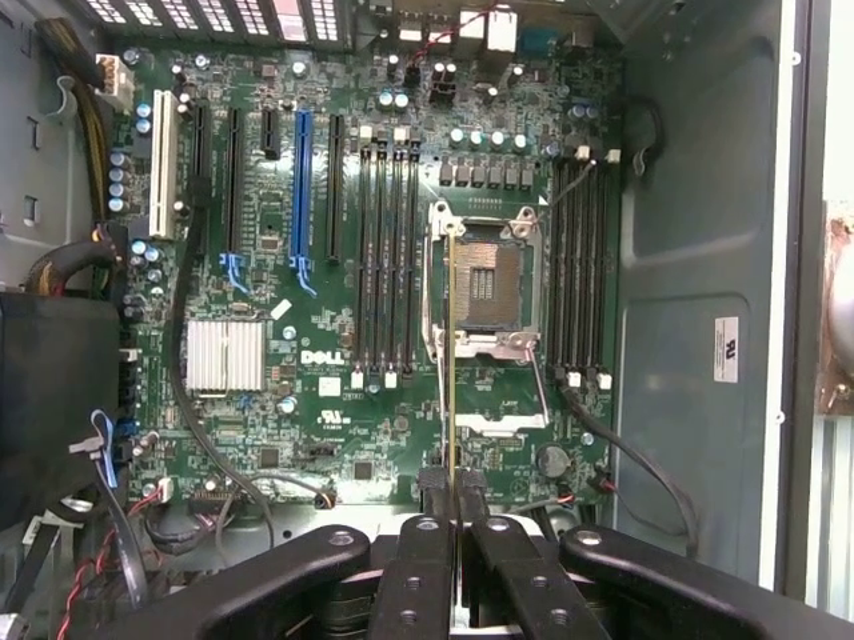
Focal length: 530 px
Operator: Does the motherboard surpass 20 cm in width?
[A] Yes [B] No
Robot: [A]
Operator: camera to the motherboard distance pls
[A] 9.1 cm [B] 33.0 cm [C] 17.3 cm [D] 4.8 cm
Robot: [B]
